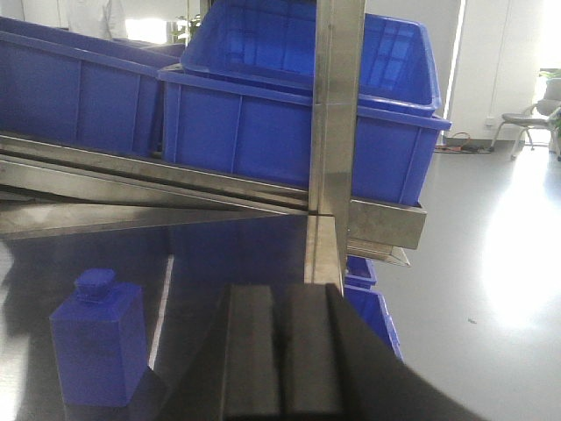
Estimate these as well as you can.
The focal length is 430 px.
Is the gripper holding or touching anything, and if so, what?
Nothing, as far as I can see
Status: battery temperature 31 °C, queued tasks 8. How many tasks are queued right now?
There are 8 tasks queued.
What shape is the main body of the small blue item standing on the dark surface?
A rectangular box shape
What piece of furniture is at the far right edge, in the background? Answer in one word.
Chair
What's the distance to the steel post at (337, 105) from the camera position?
64.2 centimetres
